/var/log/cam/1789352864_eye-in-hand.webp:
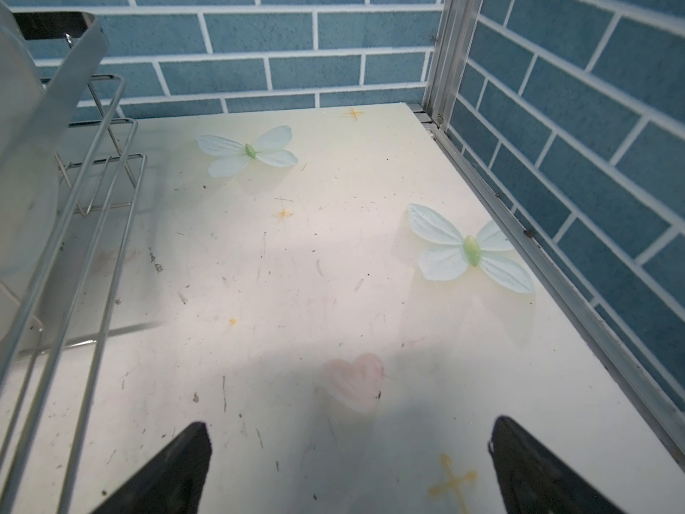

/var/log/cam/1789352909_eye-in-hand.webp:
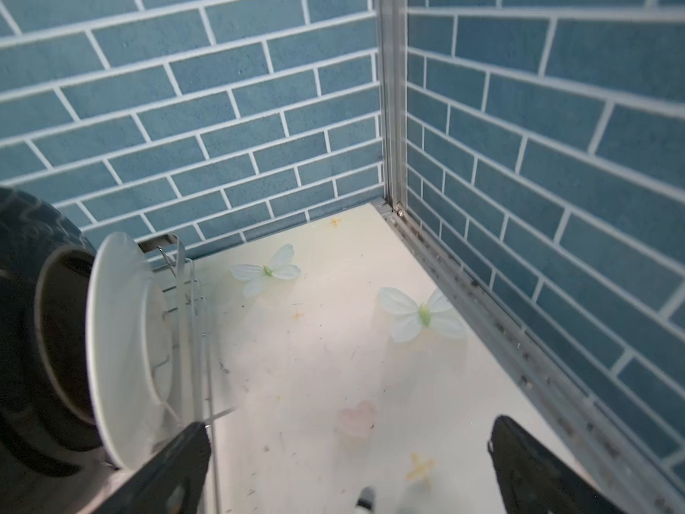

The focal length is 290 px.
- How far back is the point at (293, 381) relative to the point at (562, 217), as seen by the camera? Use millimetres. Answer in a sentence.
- How much farther the point at (293, 381) is than the point at (562, 217) from the camera: 45 millimetres.
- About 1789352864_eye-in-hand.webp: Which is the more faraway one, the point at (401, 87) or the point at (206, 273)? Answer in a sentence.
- In terms of distance to the camera, between the point at (401, 87) and the point at (206, 273) the larger belongs to the point at (401, 87).
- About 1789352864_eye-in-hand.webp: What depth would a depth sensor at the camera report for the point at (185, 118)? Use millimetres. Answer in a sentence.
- The camera is separated from the point at (185, 118) by 359 millimetres.
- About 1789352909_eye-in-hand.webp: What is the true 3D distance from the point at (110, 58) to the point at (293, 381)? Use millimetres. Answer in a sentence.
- The 3D distance between the point at (110, 58) and the point at (293, 381) comes to 416 millimetres.
